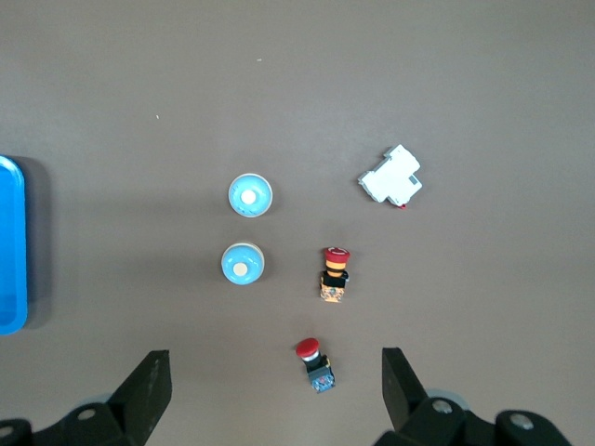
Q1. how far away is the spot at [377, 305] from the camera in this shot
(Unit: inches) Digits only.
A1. 22.4

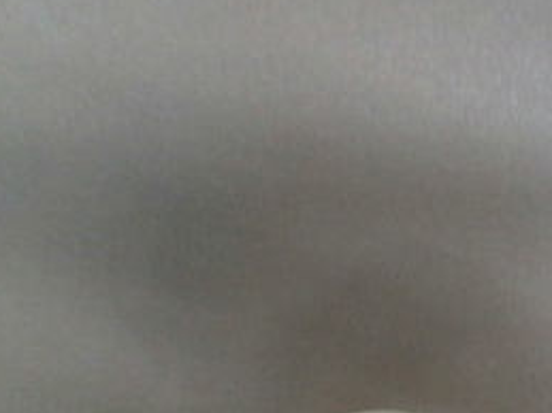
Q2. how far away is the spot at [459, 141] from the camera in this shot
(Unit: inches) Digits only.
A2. 6.0

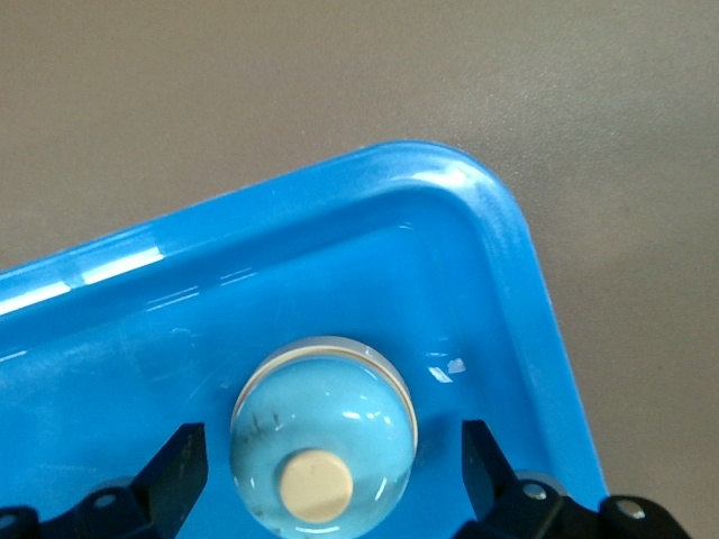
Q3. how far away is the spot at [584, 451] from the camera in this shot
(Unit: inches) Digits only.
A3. 5.2

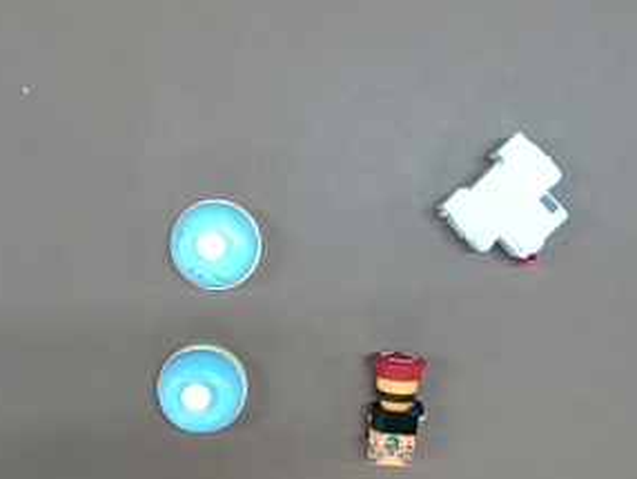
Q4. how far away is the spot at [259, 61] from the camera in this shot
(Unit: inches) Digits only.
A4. 24.5

